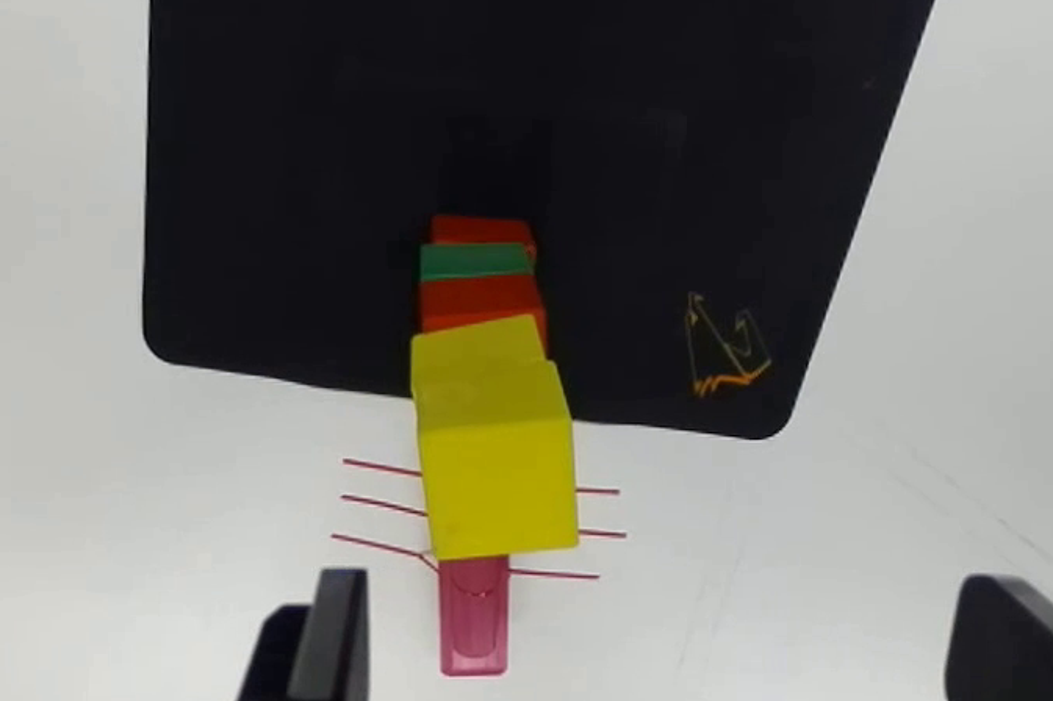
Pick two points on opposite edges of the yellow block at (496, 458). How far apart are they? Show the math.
Real span ≈ 6.7 cm
Endpoints: (487, 361), (506, 553)
Span in the image = √((506 - 487)² + (553 - 361)²) = 193 px
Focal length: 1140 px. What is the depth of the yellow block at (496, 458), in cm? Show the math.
Depth = focal length · real span / span in the image = 1140 · 6.7 / 193 = 39.6 cm
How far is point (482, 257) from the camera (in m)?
0.510
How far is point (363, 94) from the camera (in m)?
0.551
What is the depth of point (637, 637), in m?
0.713
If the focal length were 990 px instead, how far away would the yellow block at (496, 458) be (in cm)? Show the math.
Depth = focal length · real span / span in the image = 990 · 6.7 / 193 = 34.4 cm
